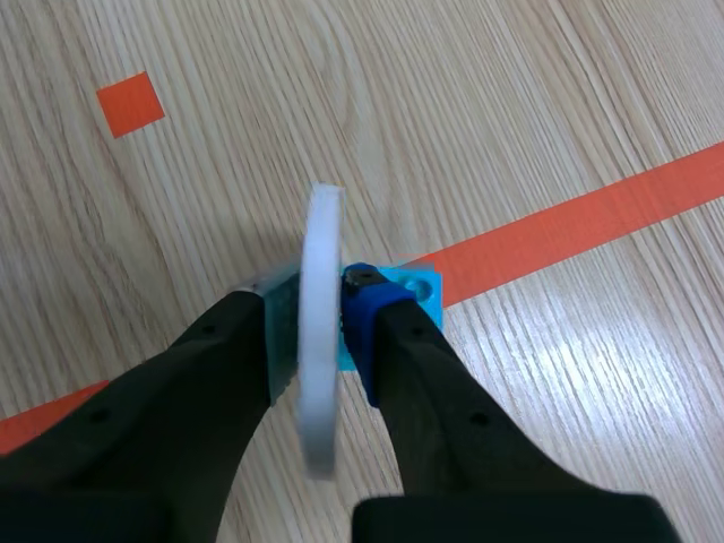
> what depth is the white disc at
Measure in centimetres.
9.3 cm
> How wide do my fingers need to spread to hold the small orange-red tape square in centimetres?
2.1 cm
